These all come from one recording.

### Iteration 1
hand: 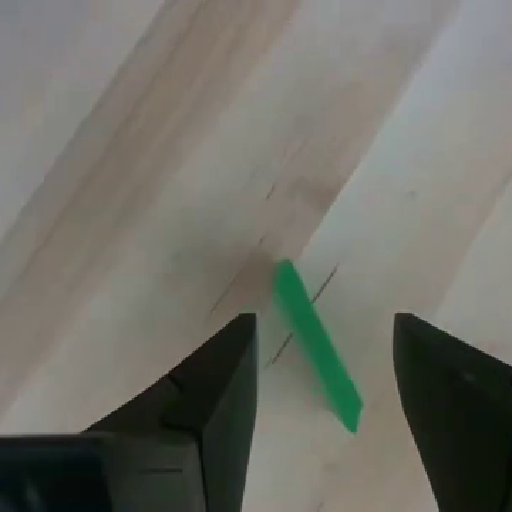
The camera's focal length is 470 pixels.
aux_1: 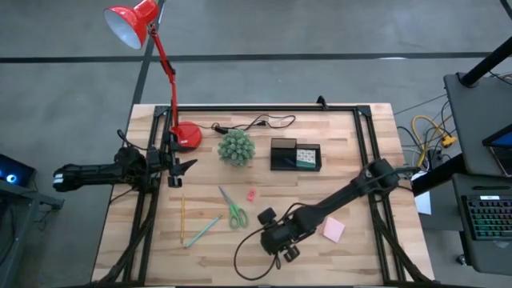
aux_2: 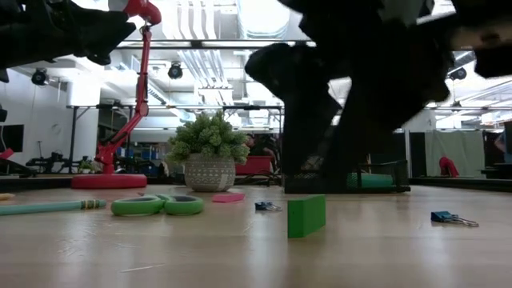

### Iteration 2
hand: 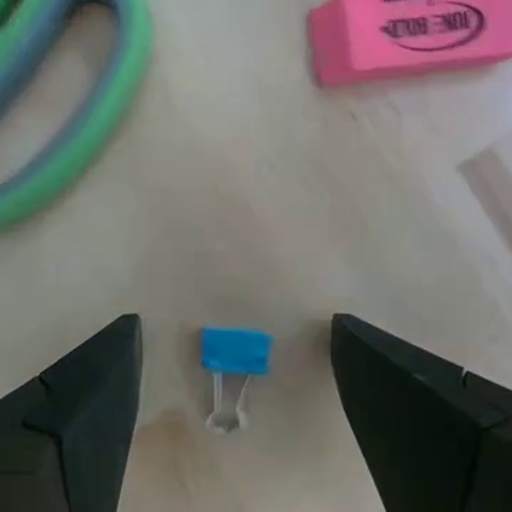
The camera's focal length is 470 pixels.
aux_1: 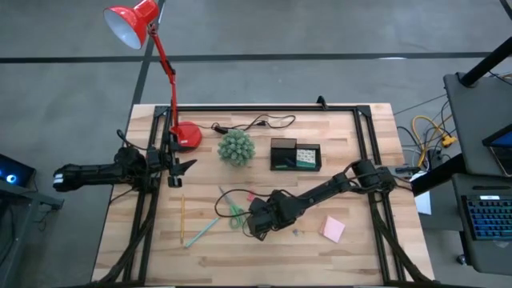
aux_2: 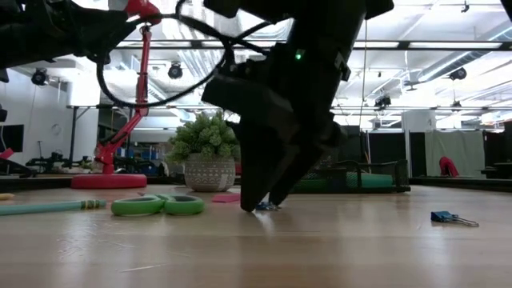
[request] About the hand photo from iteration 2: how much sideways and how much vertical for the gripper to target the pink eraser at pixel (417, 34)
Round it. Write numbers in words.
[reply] Four centimetres to the right and seven centimetres up.
